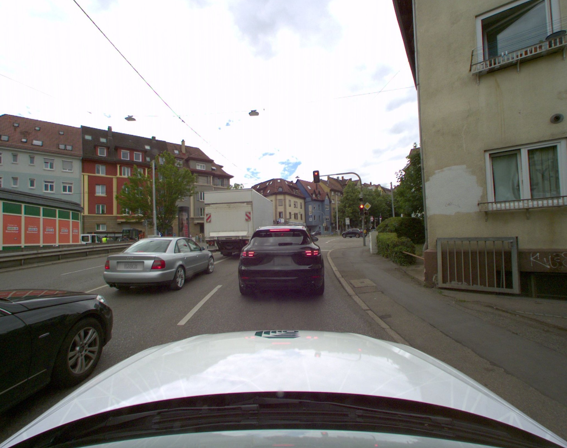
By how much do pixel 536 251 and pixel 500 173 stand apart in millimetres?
1719

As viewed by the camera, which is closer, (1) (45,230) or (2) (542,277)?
(2) (542,277)

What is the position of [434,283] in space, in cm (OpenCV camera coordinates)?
(345, 135, 627)

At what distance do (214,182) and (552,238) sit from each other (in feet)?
182

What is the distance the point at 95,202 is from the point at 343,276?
4794cm

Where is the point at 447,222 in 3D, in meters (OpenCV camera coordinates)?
(3.73, -0.04, 6.28)

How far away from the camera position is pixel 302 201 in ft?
258

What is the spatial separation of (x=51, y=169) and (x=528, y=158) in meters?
53.1

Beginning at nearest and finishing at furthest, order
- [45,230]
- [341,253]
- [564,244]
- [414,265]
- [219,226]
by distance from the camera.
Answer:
[564,244]
[414,265]
[219,226]
[341,253]
[45,230]

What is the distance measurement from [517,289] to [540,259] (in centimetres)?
73

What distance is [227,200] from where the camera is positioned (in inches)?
530

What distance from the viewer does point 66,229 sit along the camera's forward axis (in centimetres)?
1695

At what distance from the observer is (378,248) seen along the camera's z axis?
1245cm

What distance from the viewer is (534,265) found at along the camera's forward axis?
17.8ft

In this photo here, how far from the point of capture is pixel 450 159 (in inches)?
248

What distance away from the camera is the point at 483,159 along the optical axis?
599 centimetres

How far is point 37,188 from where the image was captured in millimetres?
38145

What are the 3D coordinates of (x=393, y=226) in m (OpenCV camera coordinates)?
(6.25, 0.14, 15.67)

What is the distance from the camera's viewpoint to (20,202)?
13.7 m

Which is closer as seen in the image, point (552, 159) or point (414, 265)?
point (552, 159)

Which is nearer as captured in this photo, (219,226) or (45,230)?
(219,226)

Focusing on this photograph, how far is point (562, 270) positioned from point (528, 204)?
1309 mm

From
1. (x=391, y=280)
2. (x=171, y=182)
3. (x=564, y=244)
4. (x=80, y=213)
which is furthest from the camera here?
(x=171, y=182)
